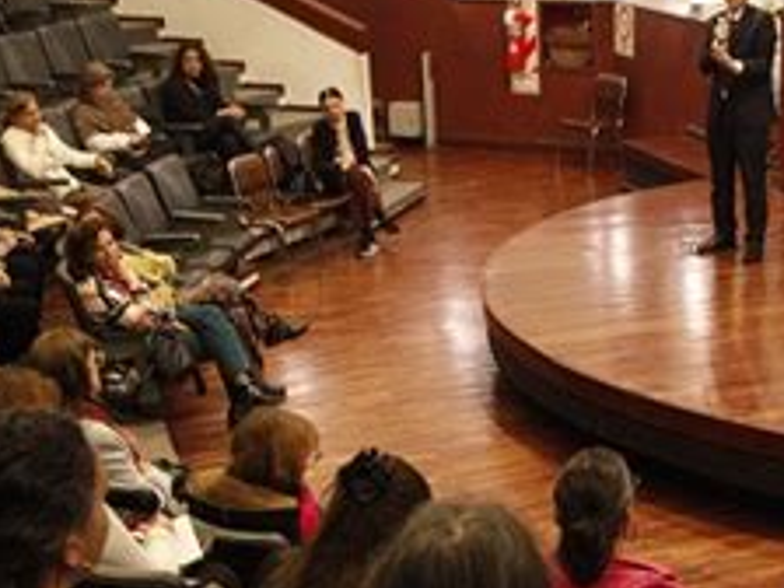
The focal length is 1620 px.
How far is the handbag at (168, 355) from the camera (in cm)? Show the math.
Opposite edges: (174, 325), (174, 378)
True size ≈ 20.1 cm
Size in the image = 378 − 325 = 53 px
Distance from the camera = focal length × true size ÷ size in the image = 1620 × 20.1 ÷ 53 = 614.4 cm
